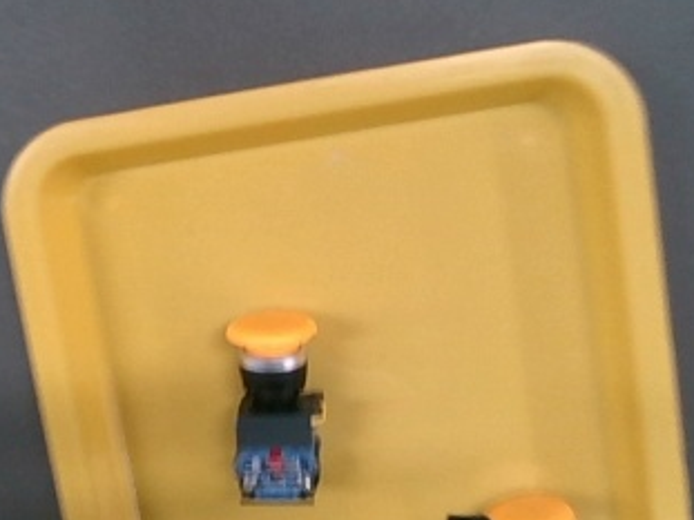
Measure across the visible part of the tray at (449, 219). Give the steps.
Physical size ≈ 27.0 cm
Edges: (53, 477), (676, 371)
Size in the image = sqrt((676 - 53)^2 + (477 - 371)^2) = 632 px
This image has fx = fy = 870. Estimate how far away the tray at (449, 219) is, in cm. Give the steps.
Depth = focal length * physical size / size in the image = 870 * 27.0 / 632 = 37.2 cm
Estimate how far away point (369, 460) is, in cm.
40.0
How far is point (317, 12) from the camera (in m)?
0.38
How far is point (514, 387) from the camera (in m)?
0.39
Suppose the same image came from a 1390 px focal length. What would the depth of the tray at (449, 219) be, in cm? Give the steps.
Depth = focal length * physical size / size in the image = 1390 * 27.0 / 632 = 59.4 cm
